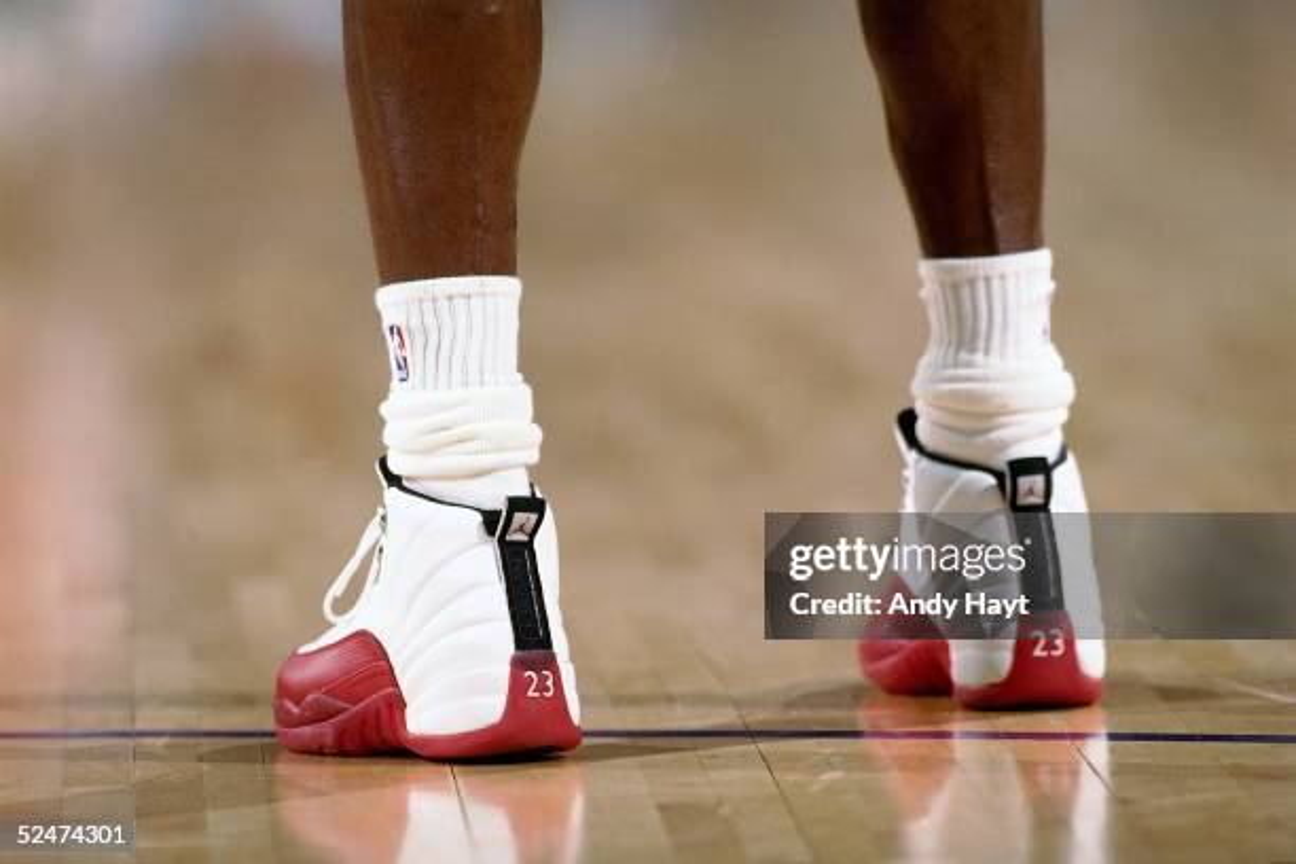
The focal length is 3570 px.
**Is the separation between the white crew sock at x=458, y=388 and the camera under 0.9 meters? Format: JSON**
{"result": false}

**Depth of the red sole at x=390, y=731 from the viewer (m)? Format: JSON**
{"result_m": 2.25}

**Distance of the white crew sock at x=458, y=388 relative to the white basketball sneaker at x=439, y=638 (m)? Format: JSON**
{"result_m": 0.16}

